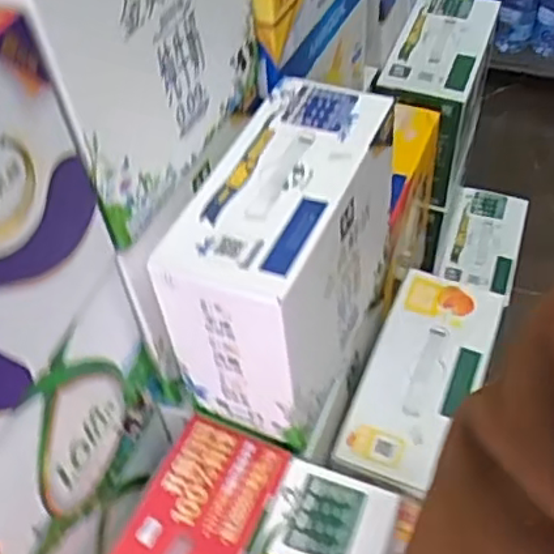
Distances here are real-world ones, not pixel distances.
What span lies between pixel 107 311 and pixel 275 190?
173mm

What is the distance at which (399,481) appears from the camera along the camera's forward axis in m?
0.727

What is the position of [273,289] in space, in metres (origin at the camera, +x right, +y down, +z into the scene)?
(-0.002, 0.008, 0.567)

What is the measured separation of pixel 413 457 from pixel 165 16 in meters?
0.469

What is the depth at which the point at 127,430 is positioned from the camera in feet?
2.236

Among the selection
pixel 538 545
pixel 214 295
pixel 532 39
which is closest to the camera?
pixel 538 545

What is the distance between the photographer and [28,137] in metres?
0.462

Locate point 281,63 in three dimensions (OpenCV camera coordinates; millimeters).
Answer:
(5, -217, 746)

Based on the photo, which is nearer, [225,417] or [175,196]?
[175,196]

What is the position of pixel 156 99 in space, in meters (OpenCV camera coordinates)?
(-0.095, -0.140, 0.582)

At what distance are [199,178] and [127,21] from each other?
0.198 metres

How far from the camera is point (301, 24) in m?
0.750

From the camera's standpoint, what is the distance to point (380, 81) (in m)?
1.035

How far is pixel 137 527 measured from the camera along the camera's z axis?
26.78 inches

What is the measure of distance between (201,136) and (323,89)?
0.441 ft

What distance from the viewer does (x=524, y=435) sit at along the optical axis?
424mm

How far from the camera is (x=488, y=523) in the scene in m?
0.437

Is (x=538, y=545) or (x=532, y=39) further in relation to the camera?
(x=532, y=39)

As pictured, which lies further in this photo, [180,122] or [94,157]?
[180,122]

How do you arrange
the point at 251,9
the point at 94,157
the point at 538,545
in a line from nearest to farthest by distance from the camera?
the point at 538,545 < the point at 94,157 < the point at 251,9

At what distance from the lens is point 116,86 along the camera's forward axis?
0.532 m

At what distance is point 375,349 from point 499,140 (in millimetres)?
1272

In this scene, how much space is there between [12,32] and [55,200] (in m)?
0.123
